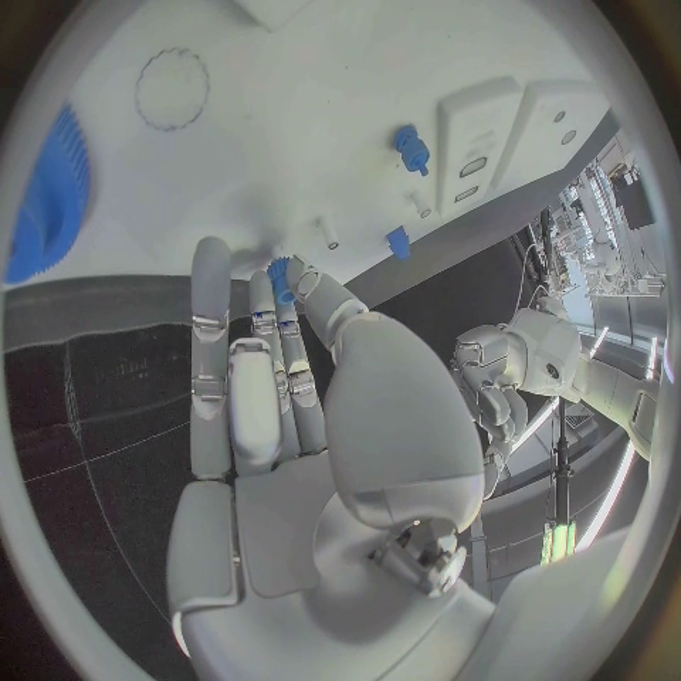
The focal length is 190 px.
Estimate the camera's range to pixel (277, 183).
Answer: 7.9 cm
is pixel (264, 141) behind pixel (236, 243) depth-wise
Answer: no
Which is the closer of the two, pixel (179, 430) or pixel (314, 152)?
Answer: pixel (314, 152)
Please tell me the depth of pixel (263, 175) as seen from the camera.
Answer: 7.1 cm
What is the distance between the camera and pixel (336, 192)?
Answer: 10.2 cm
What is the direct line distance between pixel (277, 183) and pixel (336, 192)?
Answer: 3.8 cm
